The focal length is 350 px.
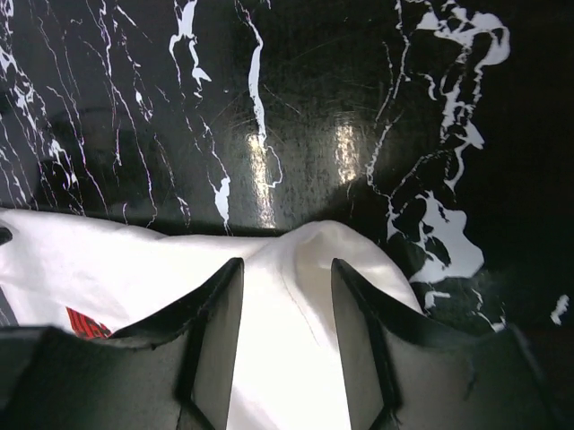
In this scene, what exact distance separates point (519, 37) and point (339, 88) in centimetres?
6.4

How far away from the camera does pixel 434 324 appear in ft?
0.257

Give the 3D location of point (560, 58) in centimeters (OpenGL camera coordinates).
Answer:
(8.3, 4.9, -10.7)

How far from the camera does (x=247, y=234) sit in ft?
0.687

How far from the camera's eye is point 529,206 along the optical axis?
0.126 m

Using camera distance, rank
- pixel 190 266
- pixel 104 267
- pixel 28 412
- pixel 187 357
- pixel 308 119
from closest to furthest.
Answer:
pixel 28 412 → pixel 187 357 → pixel 308 119 → pixel 190 266 → pixel 104 267

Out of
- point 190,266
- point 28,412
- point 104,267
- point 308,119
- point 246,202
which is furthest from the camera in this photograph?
point 104,267

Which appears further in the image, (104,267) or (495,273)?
(104,267)

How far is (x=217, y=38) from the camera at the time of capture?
17.1 cm

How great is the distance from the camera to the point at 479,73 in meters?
0.119

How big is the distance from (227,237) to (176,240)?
41 millimetres

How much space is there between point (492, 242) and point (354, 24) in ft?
0.330

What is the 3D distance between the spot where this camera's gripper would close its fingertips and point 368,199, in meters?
0.048

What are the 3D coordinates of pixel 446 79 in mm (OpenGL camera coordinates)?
(56, 50, -125)

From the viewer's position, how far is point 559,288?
13.0cm

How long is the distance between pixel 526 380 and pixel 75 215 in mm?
367

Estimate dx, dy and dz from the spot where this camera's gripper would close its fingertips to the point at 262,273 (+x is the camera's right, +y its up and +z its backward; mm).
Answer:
(-13, -9, -30)

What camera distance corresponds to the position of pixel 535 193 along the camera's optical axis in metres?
0.123

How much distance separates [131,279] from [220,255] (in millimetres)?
119

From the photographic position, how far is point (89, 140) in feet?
0.874

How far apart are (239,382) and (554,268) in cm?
20.7

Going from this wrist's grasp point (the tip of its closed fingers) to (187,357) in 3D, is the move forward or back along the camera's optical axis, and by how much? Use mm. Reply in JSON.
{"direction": "back", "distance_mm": 81}

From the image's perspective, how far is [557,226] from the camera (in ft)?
0.404

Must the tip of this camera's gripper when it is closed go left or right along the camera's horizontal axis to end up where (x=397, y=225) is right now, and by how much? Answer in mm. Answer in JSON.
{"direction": "right", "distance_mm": 49}

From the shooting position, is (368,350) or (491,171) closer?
(368,350)

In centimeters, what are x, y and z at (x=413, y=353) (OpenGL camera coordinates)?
(1.8, -2.0, -5.1)

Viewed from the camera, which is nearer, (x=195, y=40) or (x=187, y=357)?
(x=187, y=357)
